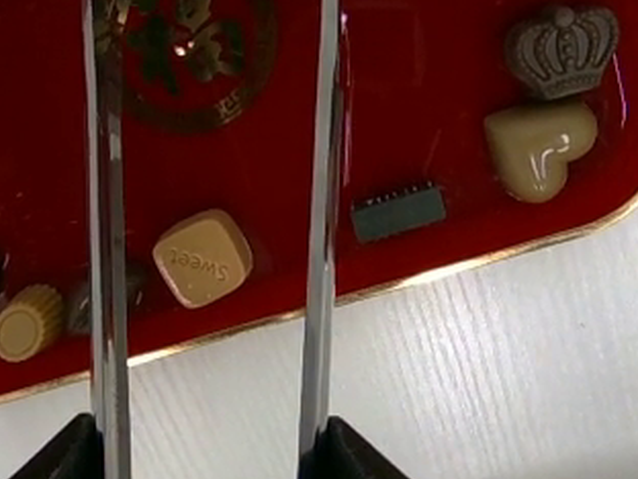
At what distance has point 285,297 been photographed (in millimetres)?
241

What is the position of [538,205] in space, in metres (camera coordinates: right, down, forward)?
(0.060, -0.009, 0.234)

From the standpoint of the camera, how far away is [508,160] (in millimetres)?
229

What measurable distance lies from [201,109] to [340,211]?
0.05 metres

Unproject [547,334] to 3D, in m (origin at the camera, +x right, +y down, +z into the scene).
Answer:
(0.069, 0.029, 0.251)

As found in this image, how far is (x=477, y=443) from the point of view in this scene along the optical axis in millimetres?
261

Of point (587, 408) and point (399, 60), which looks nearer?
point (399, 60)

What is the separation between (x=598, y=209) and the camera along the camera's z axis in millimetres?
225

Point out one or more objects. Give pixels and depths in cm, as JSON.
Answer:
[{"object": "cream heart", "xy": [538, 146], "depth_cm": 22.7}, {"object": "chocolate", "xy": [203, 256], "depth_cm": 23.8}]

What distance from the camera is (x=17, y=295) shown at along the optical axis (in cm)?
24.6

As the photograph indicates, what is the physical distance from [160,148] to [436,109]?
0.266ft

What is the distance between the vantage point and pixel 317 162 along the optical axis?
238 millimetres

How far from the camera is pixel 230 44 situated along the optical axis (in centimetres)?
23.5

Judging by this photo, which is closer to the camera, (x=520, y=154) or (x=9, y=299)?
(x=520, y=154)

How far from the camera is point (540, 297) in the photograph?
0.25m

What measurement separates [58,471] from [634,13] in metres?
0.18

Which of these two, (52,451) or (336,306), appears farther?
(336,306)

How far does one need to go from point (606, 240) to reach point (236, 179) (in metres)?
0.11
